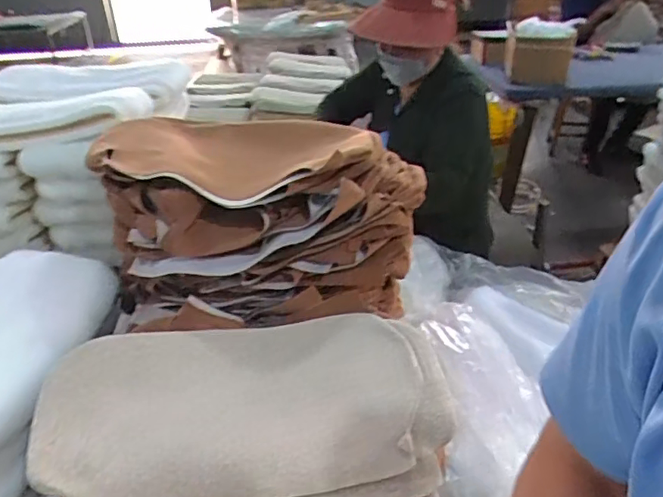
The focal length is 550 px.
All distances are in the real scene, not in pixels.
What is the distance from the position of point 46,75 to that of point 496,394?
122.7 centimetres

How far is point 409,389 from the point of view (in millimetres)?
688

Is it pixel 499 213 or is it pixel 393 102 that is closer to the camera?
pixel 393 102

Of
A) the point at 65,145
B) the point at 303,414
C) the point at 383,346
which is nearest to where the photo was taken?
the point at 303,414

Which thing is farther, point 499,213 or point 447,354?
point 499,213

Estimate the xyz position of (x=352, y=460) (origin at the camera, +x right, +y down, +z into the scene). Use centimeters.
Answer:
(2.4, 24.0, 62.4)

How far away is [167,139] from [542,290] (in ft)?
3.113

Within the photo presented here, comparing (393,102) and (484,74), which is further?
(484,74)

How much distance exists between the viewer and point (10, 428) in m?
0.696

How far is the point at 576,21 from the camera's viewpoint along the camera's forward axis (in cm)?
220.3

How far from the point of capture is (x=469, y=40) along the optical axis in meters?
2.390

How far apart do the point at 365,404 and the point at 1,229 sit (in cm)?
80.6

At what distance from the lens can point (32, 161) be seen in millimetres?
1012

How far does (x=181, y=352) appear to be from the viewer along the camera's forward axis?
744 millimetres

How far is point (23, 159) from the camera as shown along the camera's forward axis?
100.5 cm

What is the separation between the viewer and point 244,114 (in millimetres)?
2568

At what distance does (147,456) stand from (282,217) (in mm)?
368

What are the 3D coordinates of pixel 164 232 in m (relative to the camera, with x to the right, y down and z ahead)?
(-0.238, -0.023, 0.785)

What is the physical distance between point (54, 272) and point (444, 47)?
3.318 feet

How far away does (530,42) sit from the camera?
2.115 metres

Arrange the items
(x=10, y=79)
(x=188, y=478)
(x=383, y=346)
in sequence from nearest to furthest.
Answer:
(x=188, y=478)
(x=383, y=346)
(x=10, y=79)

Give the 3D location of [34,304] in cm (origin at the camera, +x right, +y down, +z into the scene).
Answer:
(-44.0, 8.4, 81.5)

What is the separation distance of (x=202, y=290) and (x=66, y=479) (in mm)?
317
